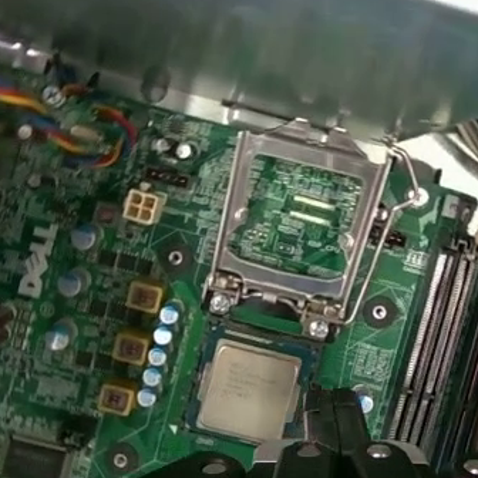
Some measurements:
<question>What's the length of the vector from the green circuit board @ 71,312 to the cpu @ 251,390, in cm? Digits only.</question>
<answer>7.0</answer>
